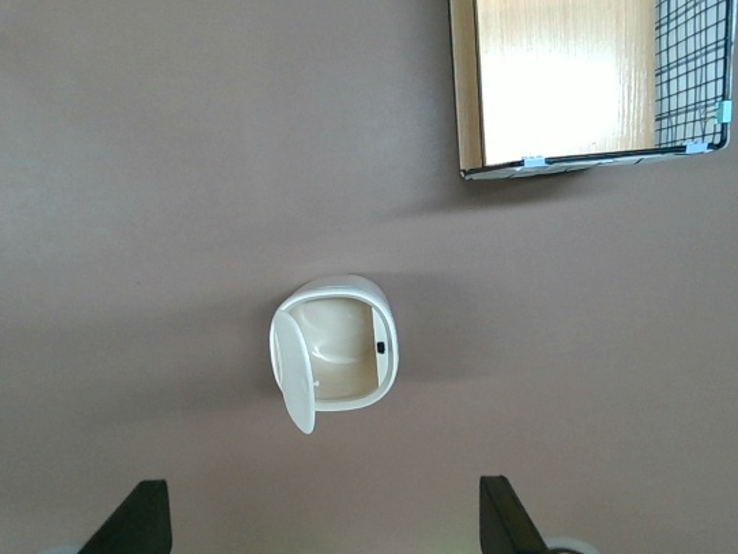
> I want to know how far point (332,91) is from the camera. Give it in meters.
0.638 m.
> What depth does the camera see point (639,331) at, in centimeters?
67.7 cm.
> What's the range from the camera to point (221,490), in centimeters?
72.3 cm.
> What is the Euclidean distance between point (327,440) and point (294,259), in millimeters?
251 mm.
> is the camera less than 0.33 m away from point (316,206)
Nope.
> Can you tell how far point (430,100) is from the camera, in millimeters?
637 mm.
